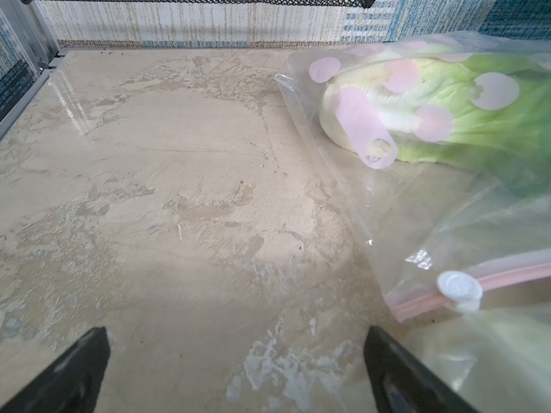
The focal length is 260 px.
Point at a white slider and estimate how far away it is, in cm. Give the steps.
Pixel: (459, 286)
Opposite edges: (449, 299), (475, 279)
Apparent size = √((475 - 449)² + (299 - 279)²) = 33 px
Real size ≈ 1.6 cm
Depth = focal length · real size / apparent size = 260 · 1.6 / 33 = 12.6 cm
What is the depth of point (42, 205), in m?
0.20
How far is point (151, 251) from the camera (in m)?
0.18
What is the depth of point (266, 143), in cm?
23.9
